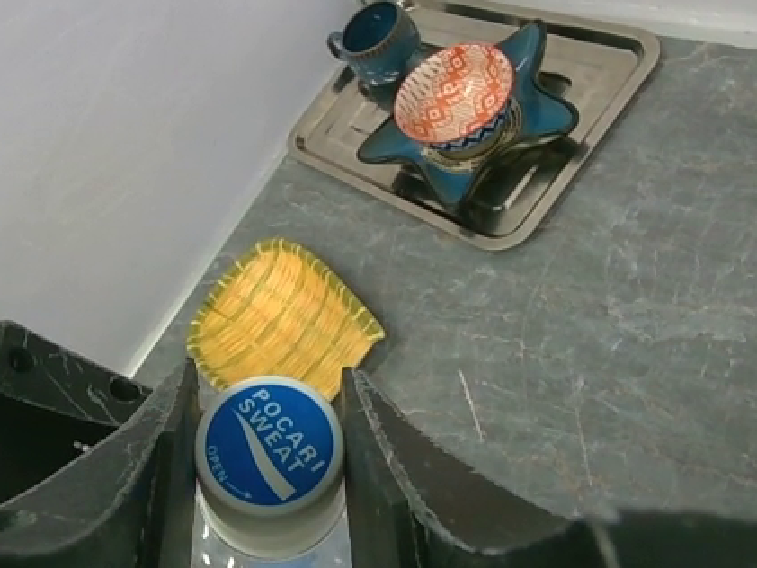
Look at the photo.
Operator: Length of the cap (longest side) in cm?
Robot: About 3.3 centimetres
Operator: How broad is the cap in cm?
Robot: About 1.9 centimetres
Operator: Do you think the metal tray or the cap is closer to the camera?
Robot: The cap
